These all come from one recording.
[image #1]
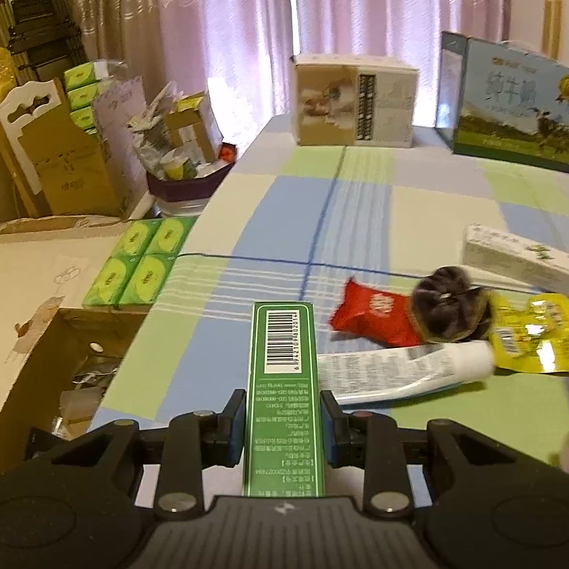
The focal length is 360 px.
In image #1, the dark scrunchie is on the right.
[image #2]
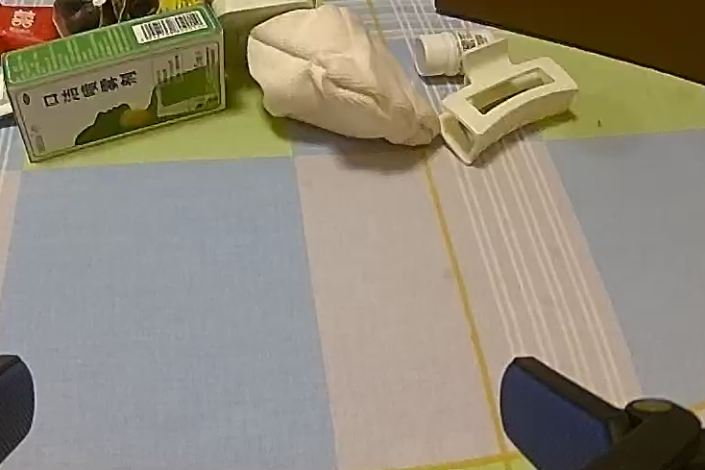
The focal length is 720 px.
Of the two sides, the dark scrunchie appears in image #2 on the left.
